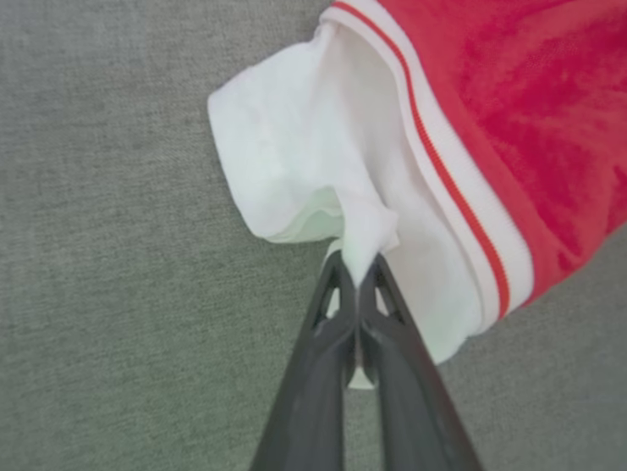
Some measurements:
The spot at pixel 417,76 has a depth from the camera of 5.0 in.
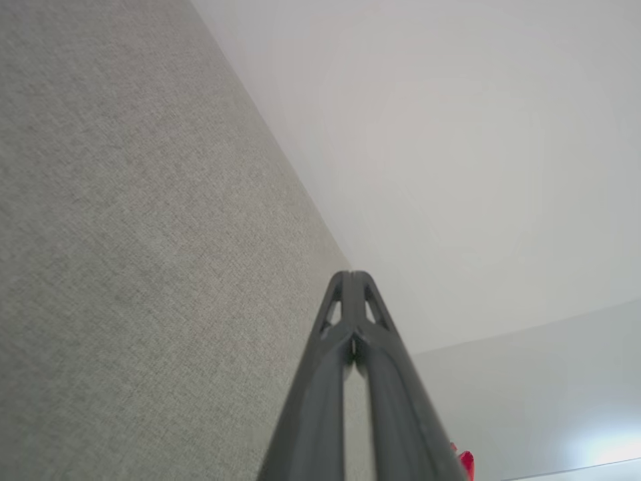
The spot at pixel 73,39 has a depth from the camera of 7.7 in.
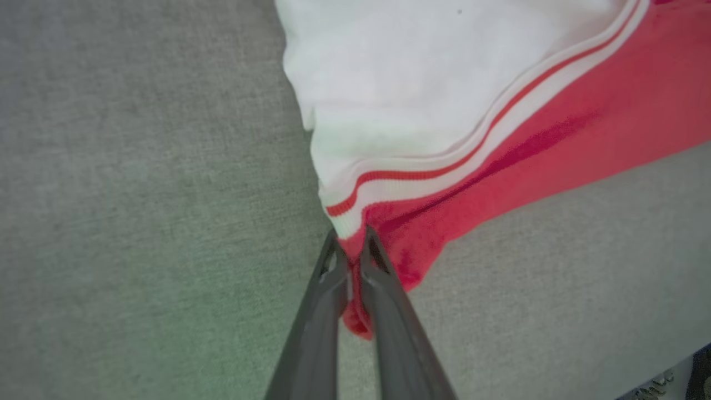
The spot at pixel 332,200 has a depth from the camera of 3.5 in.
